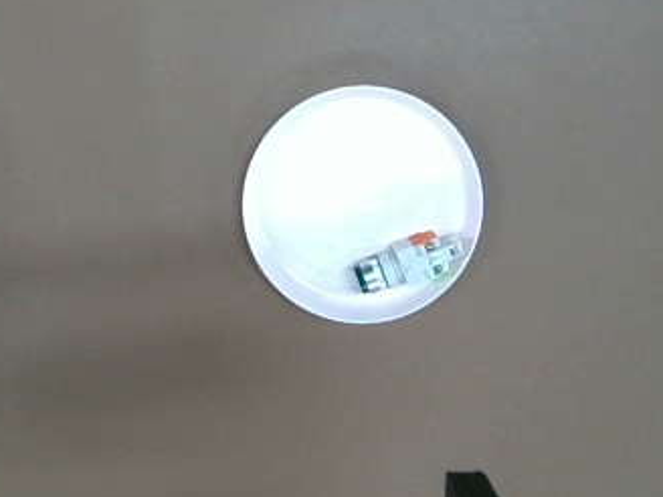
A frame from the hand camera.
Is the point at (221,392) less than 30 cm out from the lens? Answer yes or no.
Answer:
No.
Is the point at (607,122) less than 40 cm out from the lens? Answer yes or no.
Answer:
No.
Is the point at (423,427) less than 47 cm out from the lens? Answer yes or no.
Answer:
No.
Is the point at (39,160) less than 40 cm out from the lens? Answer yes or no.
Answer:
No.
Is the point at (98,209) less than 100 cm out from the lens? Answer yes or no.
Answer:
Yes.
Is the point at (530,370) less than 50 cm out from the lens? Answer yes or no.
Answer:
No.
